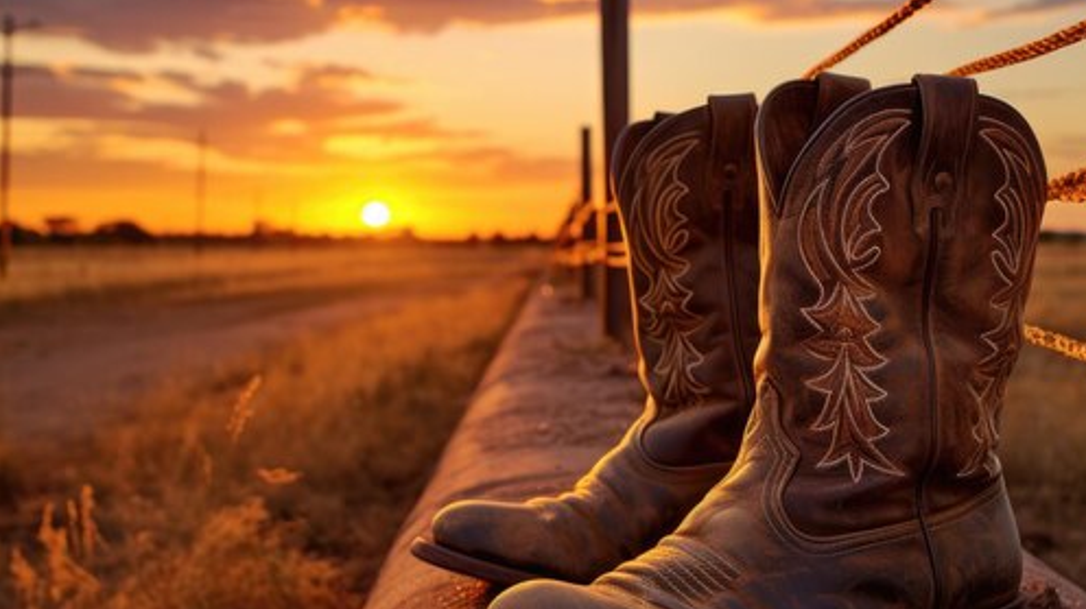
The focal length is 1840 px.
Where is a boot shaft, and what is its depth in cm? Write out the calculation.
Location: (890, 295)
Opposite edges: (864, 527), (921, 77)
Size in the image = sqrt((921 - 864)**2 + (527 - 77)**2) = 454 px
Actual size ~ 23.5 cm
Depth = focal length * actual size / size in the image = 1840 * 23.5 / 454 = 95.2 cm
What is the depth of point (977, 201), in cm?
95.9
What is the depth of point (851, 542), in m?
0.946
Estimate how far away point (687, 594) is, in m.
0.915
